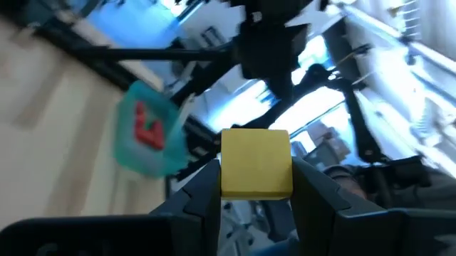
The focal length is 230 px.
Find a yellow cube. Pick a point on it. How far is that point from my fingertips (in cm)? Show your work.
Where the fingertips would meet: pixel (251, 170), depth ≈ 11.0 cm
Yellow cube: pixel (257, 175), depth ≈ 9.9 cm
Ahead = object depth − fingertip depth = 9.9 − 11.0 = -1.1 cm
Right of the fingertips ≈ 0.2 cm
Down from the fingertips ≈ 0.0 cm
Straight-line distance = √(ahead² + right² + down²) = √((-1.1)² + 0.2² + 0.0²) = 1.1 cm
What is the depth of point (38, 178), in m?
0.287
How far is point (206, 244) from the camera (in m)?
0.072
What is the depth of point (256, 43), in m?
0.187
